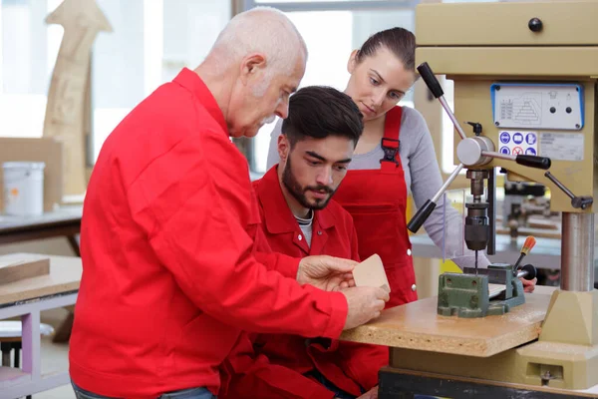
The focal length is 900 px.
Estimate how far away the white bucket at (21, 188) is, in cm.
502.3
